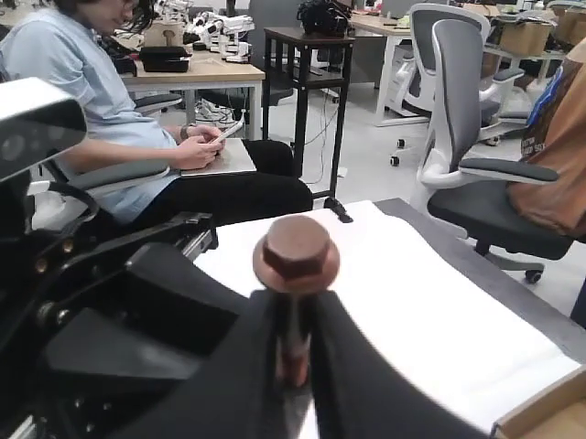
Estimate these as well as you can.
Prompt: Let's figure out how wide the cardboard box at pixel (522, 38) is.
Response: 20 cm

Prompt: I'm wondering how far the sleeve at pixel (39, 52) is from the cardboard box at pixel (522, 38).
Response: 289 cm

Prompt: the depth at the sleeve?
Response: 104 cm

